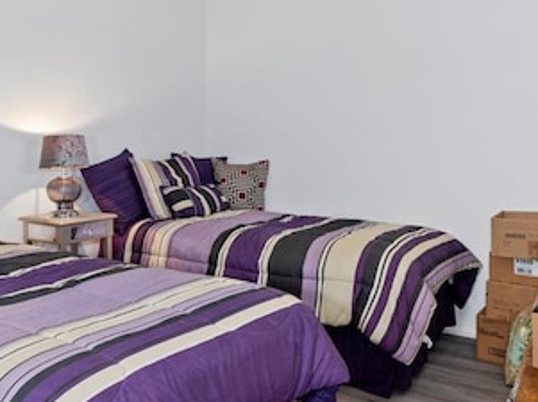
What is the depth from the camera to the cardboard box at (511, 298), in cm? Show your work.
Edges: (485, 294), (537, 294)
True size parallel to the image plane ≈ 28.0 cm
Size in the image = 537 − 485 = 52 px
Focal length ≈ 550 px
Distance from the camera = focal length × true size / size in the image = 550 × 28.0 / 52 = 296.2 cm
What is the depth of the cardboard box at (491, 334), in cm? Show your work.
Edges: (485, 311), (486, 362)
True size parallel to the image plane ≈ 28.3 cm
Size in the image = √((486 − 485)² + (362 − 311)²) = 51 px
Distance from the camera = focal length × true size / size in the image = 550 × 28.3 / 51 = 305.2 cm
